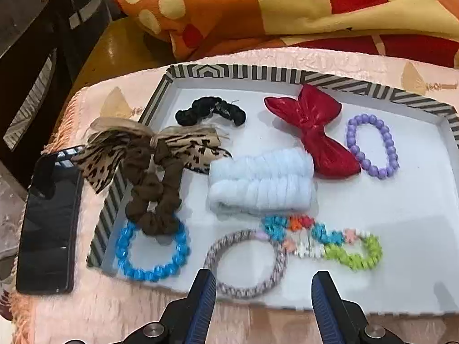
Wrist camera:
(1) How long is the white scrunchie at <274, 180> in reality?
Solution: It comes to about 3.0 in.
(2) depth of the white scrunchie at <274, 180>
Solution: 8.0 in from the camera.
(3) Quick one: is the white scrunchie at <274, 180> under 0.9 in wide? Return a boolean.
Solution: false
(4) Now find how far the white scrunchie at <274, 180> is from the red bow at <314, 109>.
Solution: Roughly 4.1 in in a straight line.
